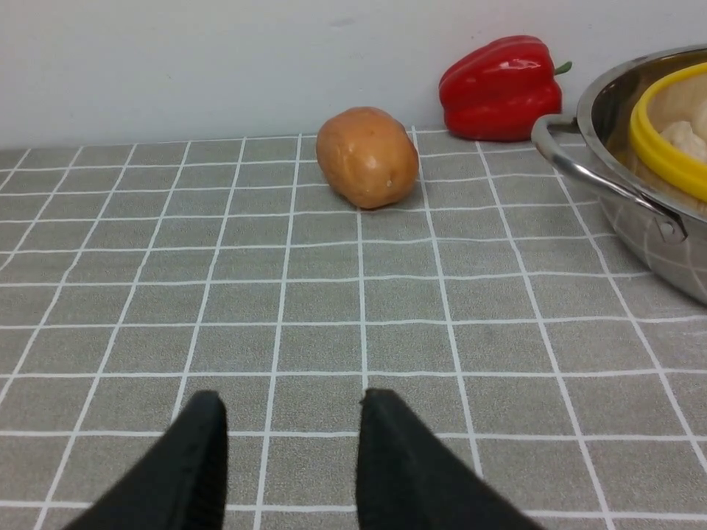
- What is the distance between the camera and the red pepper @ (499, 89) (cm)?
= 49.2
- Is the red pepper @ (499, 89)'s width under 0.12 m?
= Yes.
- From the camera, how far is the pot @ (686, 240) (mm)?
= 320
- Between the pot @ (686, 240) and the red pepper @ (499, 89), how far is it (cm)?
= 21.2
